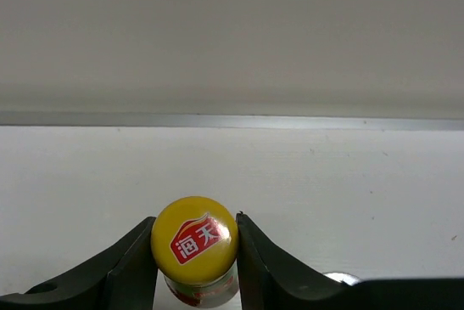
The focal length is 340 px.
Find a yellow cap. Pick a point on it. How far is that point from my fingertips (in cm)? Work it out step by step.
Where the fingertips would meet: pixel (197, 223), depth ≈ 14.9 cm
Yellow cap: pixel (194, 232), depth ≈ 12.1 cm
Ahead = object depth − fingertip depth = 12.1 − 14.9 = -2.8 cm
Right of the fingertips ≈ 0.0 cm
Down from the fingertips ≈ -0.1 cm
Distance = √(ahead² + right² + down²) = √((-2.8)² + 0.0² + (-0.1)²) = 2.8 cm
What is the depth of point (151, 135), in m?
0.436
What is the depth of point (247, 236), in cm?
11.3
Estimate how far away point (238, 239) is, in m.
0.125
